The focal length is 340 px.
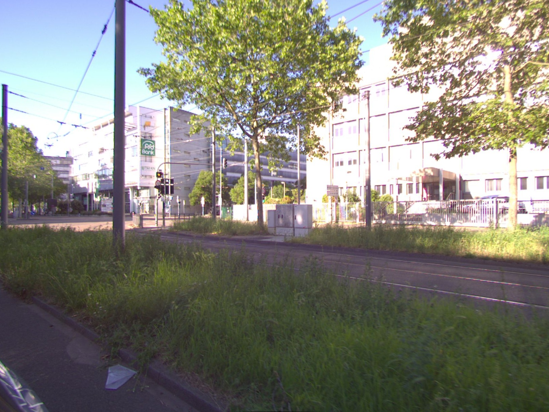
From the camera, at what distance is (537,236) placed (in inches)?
371

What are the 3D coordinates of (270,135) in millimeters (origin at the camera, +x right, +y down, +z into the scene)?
(-227, -4085, 20272)

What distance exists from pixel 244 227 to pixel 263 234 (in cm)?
352

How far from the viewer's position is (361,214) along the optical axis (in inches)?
1253

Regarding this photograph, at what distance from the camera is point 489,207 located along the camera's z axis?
2349 centimetres

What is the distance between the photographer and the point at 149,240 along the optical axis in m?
7.21

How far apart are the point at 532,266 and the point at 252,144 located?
55.6 feet

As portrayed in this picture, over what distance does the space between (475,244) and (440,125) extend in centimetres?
497

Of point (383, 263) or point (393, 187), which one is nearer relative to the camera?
point (383, 263)

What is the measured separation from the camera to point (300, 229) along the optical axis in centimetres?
1603

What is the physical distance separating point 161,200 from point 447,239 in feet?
65.8

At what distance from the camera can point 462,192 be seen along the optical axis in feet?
135

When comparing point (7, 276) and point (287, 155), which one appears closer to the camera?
point (7, 276)

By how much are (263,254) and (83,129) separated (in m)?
11.9

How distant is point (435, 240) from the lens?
35.4ft

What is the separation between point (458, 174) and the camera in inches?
1576

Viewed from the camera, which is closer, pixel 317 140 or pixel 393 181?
pixel 317 140

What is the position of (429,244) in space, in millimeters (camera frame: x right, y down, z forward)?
(4872, 1170, 10685)

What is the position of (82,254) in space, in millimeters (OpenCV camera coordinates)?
(-3278, 800, 5892)

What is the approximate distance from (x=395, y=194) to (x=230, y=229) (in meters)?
34.9

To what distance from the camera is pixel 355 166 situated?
51830mm

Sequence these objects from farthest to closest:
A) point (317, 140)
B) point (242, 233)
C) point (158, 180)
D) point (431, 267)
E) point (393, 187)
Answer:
point (393, 187), point (158, 180), point (317, 140), point (242, 233), point (431, 267)

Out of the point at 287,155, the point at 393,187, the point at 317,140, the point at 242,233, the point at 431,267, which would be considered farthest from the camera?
the point at 393,187
